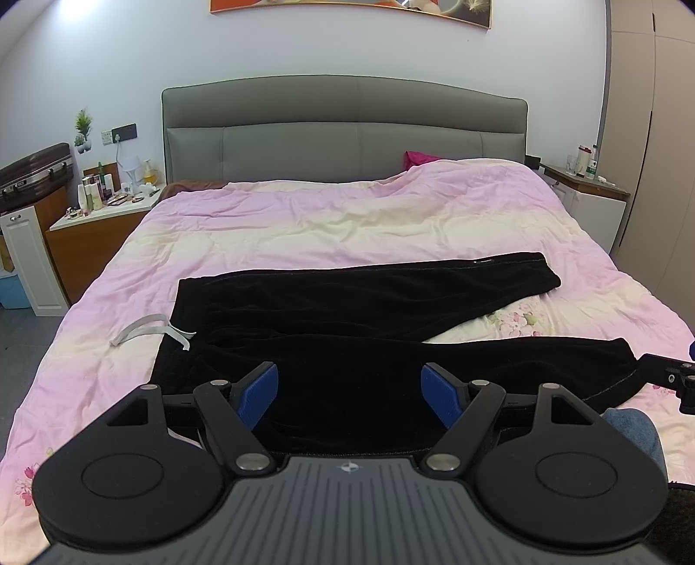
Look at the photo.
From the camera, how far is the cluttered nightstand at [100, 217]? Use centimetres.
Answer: 118.9 centimetres.
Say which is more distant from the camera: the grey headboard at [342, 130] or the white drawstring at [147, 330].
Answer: The grey headboard.
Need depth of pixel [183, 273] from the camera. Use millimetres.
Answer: 746 millimetres.
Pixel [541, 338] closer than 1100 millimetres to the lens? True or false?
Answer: True.
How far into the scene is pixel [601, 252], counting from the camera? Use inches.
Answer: 34.7 inches.
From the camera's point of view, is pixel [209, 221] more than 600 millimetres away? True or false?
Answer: True.
